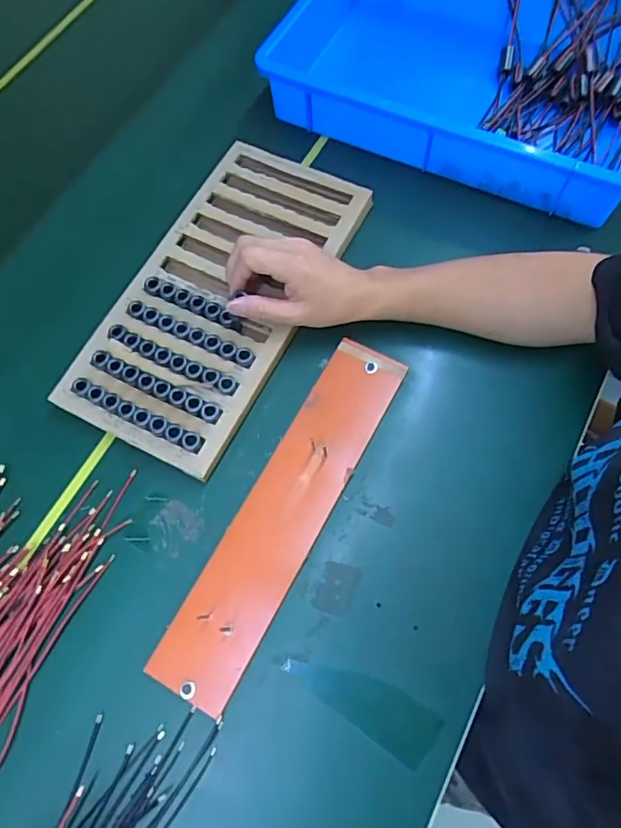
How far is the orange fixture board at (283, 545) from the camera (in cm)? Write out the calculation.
Edge pixels: (369, 349), (180, 696)
Real span ≈ 35.4 cm
Span in pixels = √((369 − 180)² + (696 − 349)²) = 395 px
Focal length ≈ 520 px
Depth = focal length × real span / span in pixels = 520 × 35.4 / 395 = 46.6 cm
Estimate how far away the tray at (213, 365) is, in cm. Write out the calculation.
Edge pixels: (295, 161), (124, 441)
Real span ≈ 33.4 cm
Span in pixels = √((295 − 124)² + (441 − 161)²) = 328 px
Depth = focal length × real span / span in pixels = 520 × 33.4 / 328 = 53.0 cm
